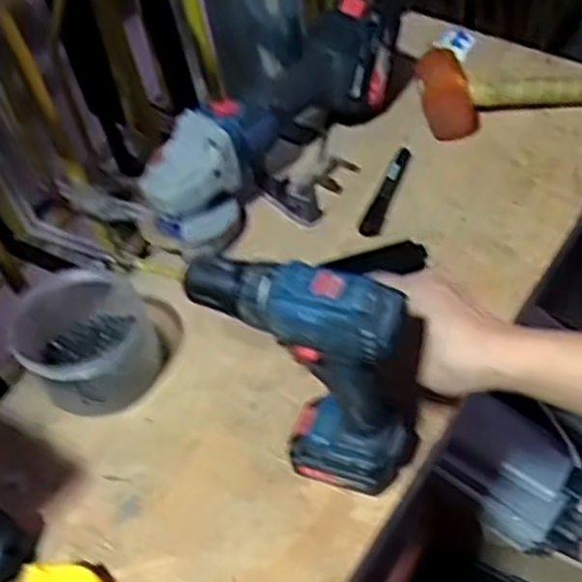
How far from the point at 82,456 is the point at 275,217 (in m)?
0.340

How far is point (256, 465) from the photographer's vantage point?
65.7cm

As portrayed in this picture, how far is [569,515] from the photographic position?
1008mm

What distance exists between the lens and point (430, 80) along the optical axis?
3.012 feet

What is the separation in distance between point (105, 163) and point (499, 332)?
1.864 m

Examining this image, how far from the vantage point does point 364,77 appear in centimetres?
92.3

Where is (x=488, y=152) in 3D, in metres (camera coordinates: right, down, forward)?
(0.236, -0.159, 0.908)

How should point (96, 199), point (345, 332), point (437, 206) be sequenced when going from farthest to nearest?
point (96, 199), point (437, 206), point (345, 332)

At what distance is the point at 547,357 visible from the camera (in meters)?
0.494

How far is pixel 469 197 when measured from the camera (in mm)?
851

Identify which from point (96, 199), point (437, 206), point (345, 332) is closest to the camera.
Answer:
point (345, 332)

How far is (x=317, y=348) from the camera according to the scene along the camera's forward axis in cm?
51.7

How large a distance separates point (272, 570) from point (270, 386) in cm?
18.4

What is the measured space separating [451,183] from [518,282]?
0.161 meters

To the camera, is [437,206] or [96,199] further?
[96,199]

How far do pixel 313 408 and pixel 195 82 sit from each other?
0.734 m

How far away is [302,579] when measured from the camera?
0.576 m

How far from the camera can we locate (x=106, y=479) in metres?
0.665

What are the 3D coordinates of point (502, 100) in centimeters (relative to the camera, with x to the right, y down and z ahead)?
(25.9, -22.3, 93.5)

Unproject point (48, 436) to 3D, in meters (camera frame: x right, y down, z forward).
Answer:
(-0.216, 0.136, 0.709)

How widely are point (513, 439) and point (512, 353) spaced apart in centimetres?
59.6

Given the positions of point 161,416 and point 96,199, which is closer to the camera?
point 161,416

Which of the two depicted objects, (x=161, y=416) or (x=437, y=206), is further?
(x=437, y=206)
